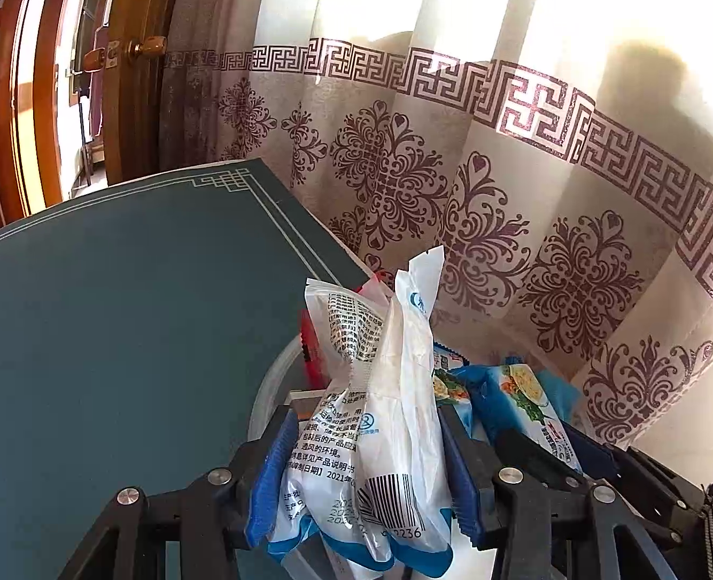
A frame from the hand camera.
I'd like to know which is nearer the camera: the spot at x=183, y=328 or the spot at x=193, y=478.
A. the spot at x=193, y=478
B. the spot at x=183, y=328
Answer: A
Please verify whether the lens is less than 30 cm from the spot at x=580, y=194.
A. No
B. Yes
Answer: B
Calculate the distance from the spot at x=183, y=328 to the spot at x=580, y=194.
A. 32.4 cm
B. 51.2 cm
Answer: A
distance from the spot at x=107, y=203 to the spot at x=189, y=338?
A. 59.8 cm
B. 27.8 cm
C. 128.6 cm
Answer: B
How far away does the spot at x=107, y=203 sit from the point where this was shot?
A. 57.8 cm
B. 32.7 cm
C. 102.0 cm
D. 180.0 cm
Answer: B
